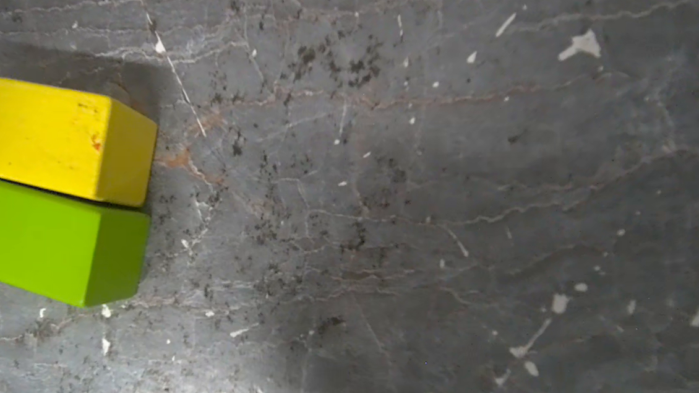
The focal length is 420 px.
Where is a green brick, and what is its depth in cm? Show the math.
Pixel: (51, 244)
Opposite edges: (27, 289), (50, 192)
Size in the image = sqrt((50 - 27)**2 + (289 - 192)**2) = 100 px
Actual size ~ 2.9 cm
Depth = focal length * actual size / size in the image = 420 * 2.9 / 100 = 12.2 cm
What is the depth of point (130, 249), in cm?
14.3
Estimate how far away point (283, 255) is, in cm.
14.3
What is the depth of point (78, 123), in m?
0.12
